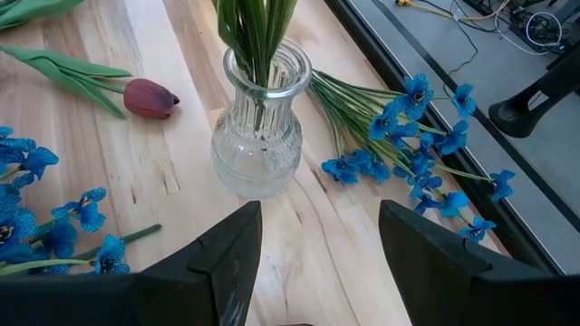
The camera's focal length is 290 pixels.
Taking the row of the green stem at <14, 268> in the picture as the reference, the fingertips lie above it.
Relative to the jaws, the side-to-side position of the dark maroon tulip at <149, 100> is 146 mm to the left.
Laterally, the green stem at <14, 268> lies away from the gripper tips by 180 mm to the left.
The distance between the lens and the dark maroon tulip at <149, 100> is 274 mm.
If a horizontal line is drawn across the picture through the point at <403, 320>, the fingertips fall above it.
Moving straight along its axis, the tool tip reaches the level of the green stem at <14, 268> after 47 mm.
